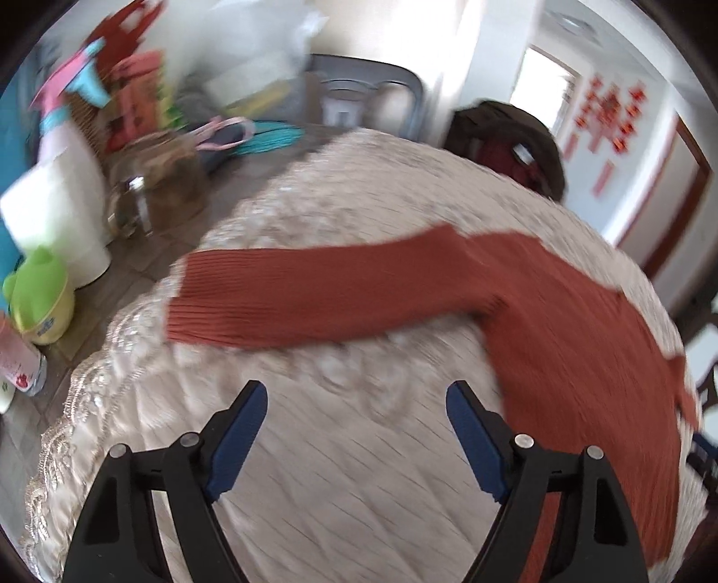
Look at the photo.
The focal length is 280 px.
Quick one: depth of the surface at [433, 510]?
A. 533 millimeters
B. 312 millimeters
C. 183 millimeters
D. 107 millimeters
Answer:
D.
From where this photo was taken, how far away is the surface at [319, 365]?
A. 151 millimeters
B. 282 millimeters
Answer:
A.
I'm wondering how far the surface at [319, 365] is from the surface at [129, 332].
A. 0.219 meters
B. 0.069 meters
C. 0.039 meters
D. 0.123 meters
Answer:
D.
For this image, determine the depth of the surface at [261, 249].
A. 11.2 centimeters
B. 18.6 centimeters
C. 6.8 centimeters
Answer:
B.
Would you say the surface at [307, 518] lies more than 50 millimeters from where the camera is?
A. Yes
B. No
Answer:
A.
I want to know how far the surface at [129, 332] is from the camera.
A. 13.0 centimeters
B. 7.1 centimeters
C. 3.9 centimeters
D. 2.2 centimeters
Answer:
A.
